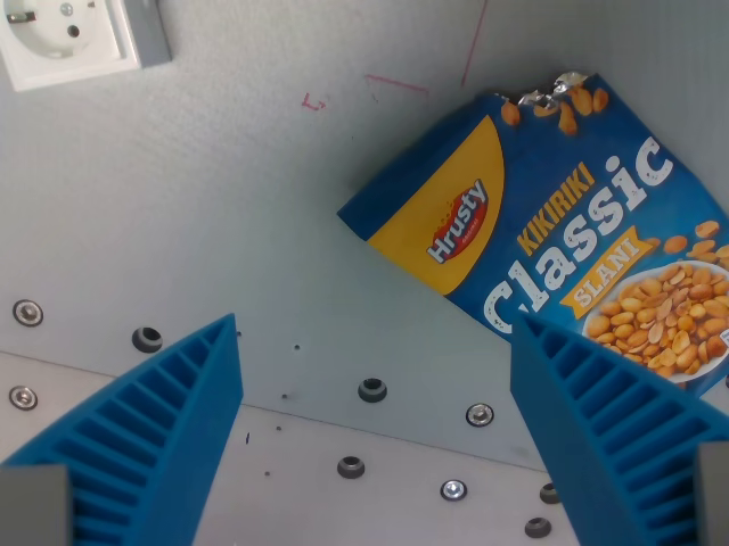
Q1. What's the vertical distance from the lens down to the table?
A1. approx. 0.363 metres

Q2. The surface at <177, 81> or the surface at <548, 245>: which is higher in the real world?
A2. the surface at <548, 245>

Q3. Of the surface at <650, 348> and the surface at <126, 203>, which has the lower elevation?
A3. the surface at <126, 203>

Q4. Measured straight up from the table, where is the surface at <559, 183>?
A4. approx. 0.027 metres

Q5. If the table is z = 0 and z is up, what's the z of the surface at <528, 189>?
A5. approx. 0.027 metres

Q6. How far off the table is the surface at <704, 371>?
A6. approx. 0.020 metres

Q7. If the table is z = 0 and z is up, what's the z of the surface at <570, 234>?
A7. approx. 0.029 metres

